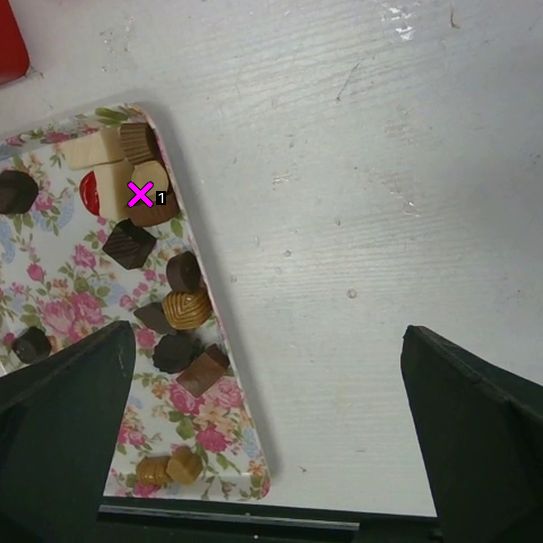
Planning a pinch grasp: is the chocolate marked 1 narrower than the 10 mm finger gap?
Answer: no
